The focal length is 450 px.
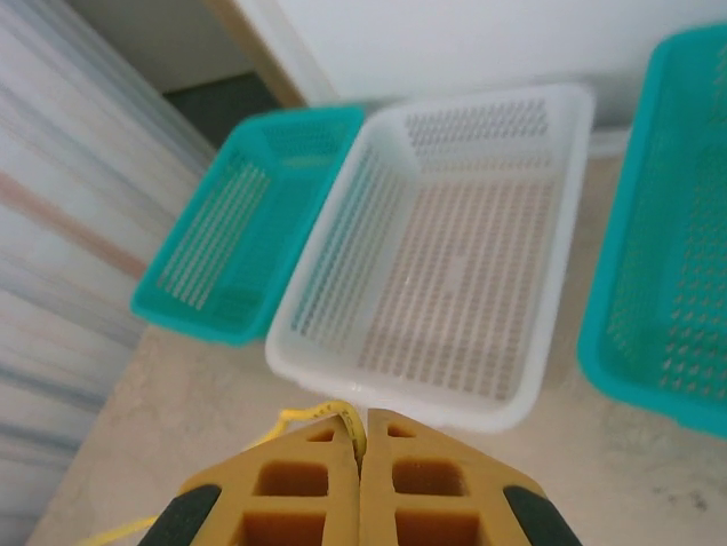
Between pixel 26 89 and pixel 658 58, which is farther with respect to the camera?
pixel 26 89

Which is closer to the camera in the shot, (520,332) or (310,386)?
(310,386)

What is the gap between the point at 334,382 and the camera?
0.392 metres

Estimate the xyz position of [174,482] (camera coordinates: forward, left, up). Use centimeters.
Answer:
(55.8, 23.6, -26.1)

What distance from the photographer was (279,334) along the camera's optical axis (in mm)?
455

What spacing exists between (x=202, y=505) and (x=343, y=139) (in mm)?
623

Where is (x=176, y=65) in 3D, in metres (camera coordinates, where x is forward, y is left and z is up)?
(3.076, 1.295, 1.433)

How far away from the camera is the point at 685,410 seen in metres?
0.266

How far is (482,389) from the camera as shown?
42.9cm

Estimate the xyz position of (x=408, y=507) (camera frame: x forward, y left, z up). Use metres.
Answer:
(0.059, -0.006, -0.031)

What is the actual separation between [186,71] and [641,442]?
3.464 meters

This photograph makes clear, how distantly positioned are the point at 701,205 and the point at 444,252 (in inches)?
9.87

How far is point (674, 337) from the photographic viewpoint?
1.232ft

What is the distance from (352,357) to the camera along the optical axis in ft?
1.678

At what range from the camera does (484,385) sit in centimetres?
43.1

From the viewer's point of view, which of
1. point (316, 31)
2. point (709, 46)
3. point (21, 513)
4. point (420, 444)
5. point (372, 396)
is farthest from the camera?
point (21, 513)

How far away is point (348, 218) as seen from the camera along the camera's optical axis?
530 millimetres

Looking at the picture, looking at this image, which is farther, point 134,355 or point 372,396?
point 134,355

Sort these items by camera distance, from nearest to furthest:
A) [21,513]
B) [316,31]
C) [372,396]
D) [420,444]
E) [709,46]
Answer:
[420,444] → [372,396] → [709,46] → [316,31] → [21,513]

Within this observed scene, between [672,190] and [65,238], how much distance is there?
0.808m

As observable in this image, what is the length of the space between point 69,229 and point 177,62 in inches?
111.20

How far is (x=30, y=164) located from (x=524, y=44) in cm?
69.6

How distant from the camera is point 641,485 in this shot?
34.2cm
